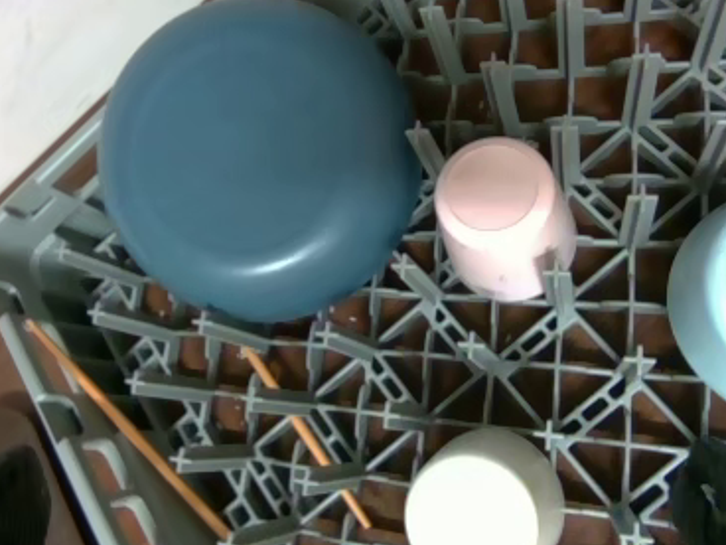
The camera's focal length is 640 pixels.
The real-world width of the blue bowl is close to 0.184 m.
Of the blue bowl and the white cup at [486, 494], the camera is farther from the blue bowl.
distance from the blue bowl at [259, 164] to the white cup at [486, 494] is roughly 0.203 m
